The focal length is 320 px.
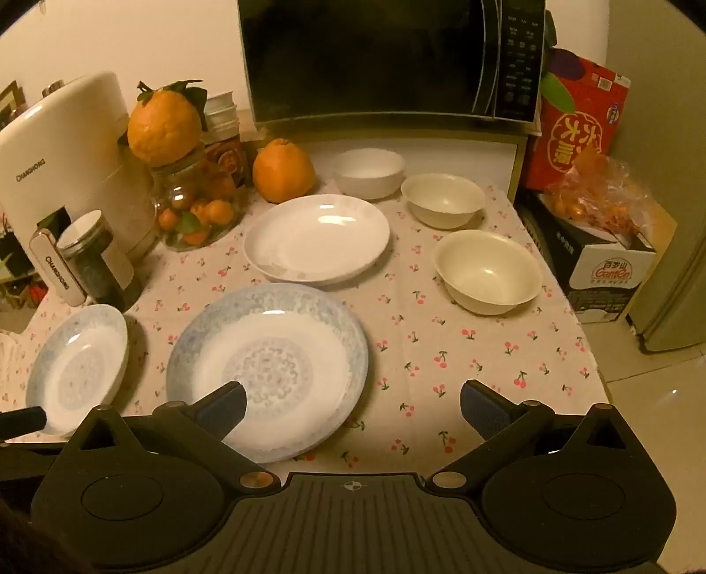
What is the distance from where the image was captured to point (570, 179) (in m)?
0.56

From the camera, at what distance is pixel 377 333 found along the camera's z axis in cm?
30.9

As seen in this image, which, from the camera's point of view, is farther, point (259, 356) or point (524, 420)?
point (259, 356)

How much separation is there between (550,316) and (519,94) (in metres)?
0.35

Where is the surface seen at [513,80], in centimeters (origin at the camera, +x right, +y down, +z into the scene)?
(24.1, -33.8, 36.9)

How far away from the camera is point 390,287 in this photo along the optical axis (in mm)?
350

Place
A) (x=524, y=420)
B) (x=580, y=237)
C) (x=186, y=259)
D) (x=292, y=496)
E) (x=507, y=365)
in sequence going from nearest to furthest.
(x=292, y=496)
(x=524, y=420)
(x=507, y=365)
(x=186, y=259)
(x=580, y=237)

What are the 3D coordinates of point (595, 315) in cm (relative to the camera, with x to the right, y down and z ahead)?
(59.1, 2.6, 64.8)

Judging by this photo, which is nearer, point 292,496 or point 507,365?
point 292,496

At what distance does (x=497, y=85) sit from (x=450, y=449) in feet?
1.58

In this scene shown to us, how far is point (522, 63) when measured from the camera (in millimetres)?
347

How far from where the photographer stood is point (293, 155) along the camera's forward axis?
434mm

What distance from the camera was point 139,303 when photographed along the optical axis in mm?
354

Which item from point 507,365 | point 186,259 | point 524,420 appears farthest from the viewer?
point 186,259

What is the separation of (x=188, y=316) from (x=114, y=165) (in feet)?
0.78

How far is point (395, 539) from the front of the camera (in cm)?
4.2

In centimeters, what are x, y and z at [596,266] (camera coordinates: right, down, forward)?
(49.7, -7.8, 54.1)

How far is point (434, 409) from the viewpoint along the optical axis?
0.827ft

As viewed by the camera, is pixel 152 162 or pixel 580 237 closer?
pixel 152 162

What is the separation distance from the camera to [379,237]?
0.38 meters

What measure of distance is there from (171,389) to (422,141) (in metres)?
0.51

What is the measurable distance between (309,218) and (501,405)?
38.2 centimetres

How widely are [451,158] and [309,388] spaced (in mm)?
465
